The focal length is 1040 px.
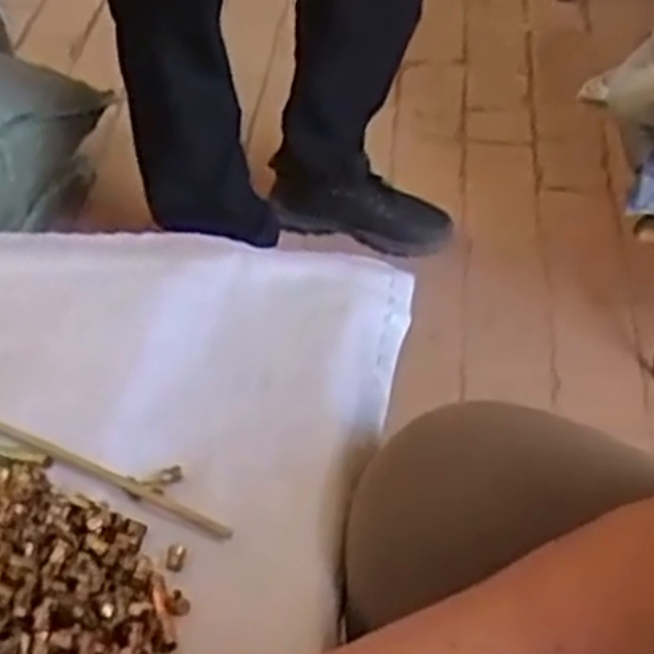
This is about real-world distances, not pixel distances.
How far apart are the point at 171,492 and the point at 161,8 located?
564 millimetres

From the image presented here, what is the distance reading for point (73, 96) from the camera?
1.319 metres

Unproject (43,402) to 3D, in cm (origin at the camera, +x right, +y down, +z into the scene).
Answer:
(-15.8, 4.2, 58.1)

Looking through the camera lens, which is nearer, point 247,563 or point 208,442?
point 247,563

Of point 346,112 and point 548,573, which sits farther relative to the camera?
point 346,112

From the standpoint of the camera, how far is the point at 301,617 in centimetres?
49.4

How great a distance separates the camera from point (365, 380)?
0.609 m

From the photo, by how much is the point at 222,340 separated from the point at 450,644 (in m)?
0.299

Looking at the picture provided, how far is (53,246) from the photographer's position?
706 millimetres

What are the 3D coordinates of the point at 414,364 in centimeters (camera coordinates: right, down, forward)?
(11.0, 4.7, 129.7)

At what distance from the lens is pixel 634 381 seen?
132.1 cm

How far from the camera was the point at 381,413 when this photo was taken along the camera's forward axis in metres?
0.596

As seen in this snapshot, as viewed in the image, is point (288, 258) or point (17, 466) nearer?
point (17, 466)

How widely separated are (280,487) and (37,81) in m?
0.903

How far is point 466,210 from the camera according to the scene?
4.864 ft

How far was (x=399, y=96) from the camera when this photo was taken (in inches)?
66.72

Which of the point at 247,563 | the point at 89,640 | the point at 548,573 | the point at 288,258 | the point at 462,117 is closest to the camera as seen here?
the point at 548,573

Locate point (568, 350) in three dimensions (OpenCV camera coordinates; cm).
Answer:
(31.3, 3.1, 133.5)

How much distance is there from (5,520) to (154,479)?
0.081m

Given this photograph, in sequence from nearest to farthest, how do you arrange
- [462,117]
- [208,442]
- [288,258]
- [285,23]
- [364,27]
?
[208,442]
[288,258]
[364,27]
[285,23]
[462,117]

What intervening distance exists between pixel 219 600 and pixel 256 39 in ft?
3.652

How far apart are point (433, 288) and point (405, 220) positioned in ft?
0.442

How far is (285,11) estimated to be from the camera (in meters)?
1.420
